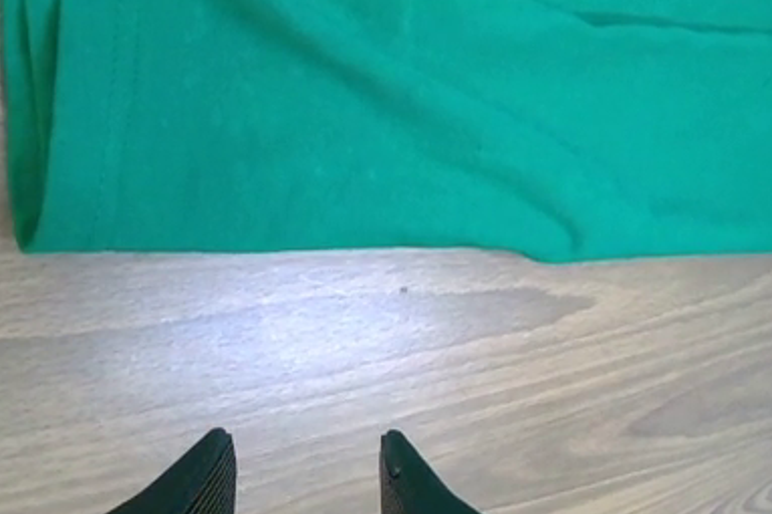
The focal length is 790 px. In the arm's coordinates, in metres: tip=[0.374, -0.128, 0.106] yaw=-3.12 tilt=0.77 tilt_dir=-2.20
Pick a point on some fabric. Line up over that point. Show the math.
Fabric: pixel (557, 57)
Spot straight below the gripper: (150, 322)
Error right in the image ~ 0.140 m
Error up in the image ~ 0.075 m
Image right, in the arm's axes = (cos(yaw), sin(yaw)) = (cos(-3.12), sin(-3.12)) = (-1.000, -0.022)
Image up, in the arm's axes = (-sin(yaw), cos(yaw)) = (0.022, -1.000)
Move = error right * image right + error up * image up = 0.140 * (-1.000, -0.022) + 0.075 * (0.022, -1.000) = (-0.138, -0.078) m
Target = tip + move = (0.374, -0.128) + (-0.138, -0.078) = (0.236, -0.206) m
Distance to move = sqrt((-0.138)**2 + (-0.078)**2) = 0.159 m
Lined up to begin with (within 0.02 m)? 0.159 >= 0.02, so no
